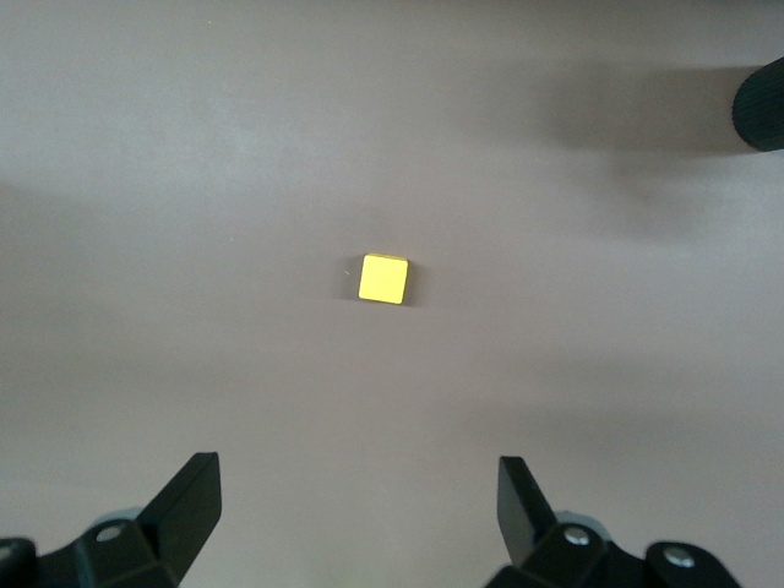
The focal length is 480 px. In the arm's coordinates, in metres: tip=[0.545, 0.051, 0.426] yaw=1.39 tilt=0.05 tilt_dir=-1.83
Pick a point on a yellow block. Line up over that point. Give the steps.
Yellow block: pixel (382, 284)
Spot straight below the gripper: (401, 304)
Gap right in the picture ≈ -0.020 m
Gap up in the picture ≈ 0.030 m
Picture right, in the arm's axes = (cos(yaw), sin(yaw)) = (cos(1.39), sin(1.39)) = (0.180, 0.984)
Picture up, in the arm's axes = (-sin(yaw), cos(yaw)) = (-0.984, 0.180)
Move = gap right · picture right + gap up · picture up = -0.020 · (0.180, 0.984) + 0.030 · (-0.984, 0.180) = (-0.033, -0.014) m
Goal = tip + move = (0.545, 0.051) + (-0.033, -0.014) = (0.512, 0.037) m
Distance to move = √((-0.033)² + (-0.014)²) = 0.036 m
Already lined up (within 0.02 m)? 0.036 ≥ 0.02, so no
